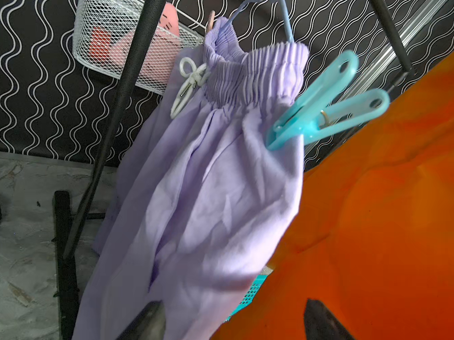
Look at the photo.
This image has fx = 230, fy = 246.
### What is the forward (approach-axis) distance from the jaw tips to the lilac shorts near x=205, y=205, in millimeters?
About 69 mm.

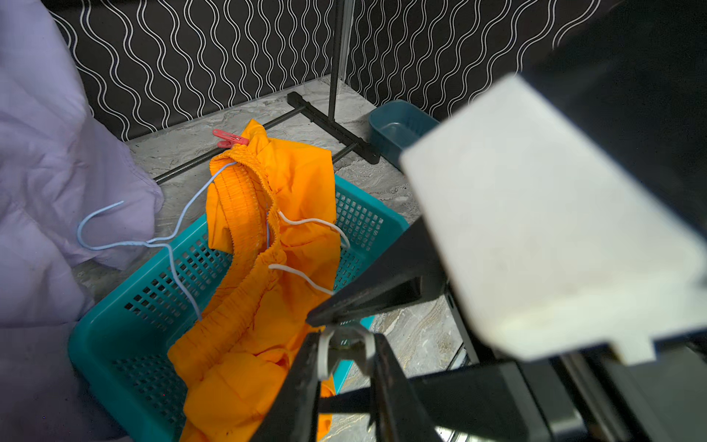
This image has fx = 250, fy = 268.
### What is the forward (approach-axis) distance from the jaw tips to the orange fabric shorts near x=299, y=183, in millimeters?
About 303 mm.

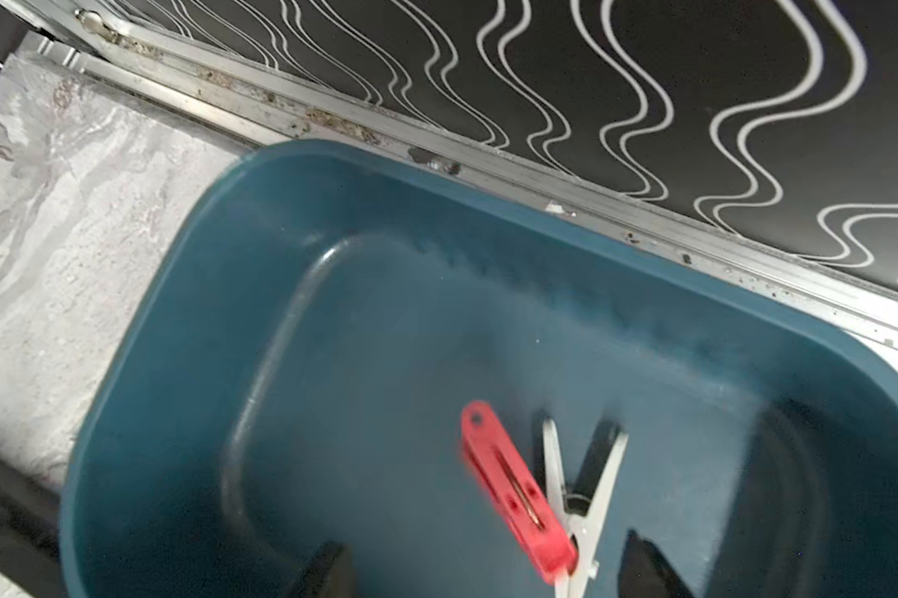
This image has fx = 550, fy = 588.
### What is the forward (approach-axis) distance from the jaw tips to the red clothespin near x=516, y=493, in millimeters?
About 78 mm.

